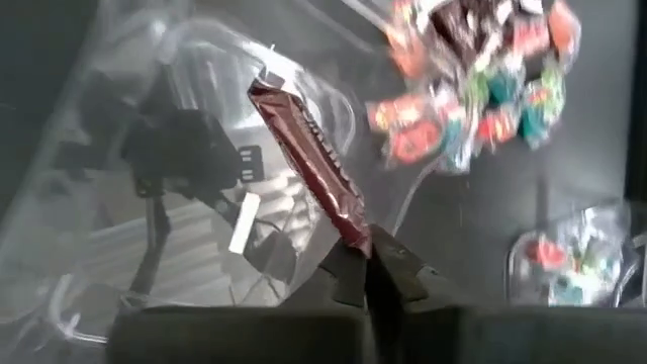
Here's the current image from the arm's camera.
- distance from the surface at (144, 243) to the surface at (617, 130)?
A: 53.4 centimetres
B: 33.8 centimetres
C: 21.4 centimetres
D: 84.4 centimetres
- A
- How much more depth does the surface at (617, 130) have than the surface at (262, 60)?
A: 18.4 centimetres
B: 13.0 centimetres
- A
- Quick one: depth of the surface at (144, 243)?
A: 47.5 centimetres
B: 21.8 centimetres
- B
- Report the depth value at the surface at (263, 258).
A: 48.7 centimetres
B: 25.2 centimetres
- B
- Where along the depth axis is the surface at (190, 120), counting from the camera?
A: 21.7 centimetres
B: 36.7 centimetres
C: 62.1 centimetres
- A
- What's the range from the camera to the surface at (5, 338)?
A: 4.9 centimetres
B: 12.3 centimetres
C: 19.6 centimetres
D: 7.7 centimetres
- C
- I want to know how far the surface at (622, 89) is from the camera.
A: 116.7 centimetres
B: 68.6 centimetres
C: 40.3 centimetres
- C
